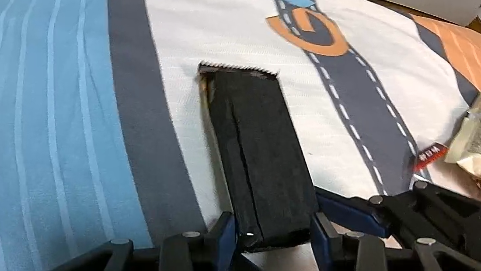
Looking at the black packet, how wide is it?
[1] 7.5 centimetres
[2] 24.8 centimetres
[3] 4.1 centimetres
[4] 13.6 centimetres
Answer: [3] 4.1 centimetres
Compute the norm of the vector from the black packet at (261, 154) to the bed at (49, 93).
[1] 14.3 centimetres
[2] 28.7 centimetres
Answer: [1] 14.3 centimetres
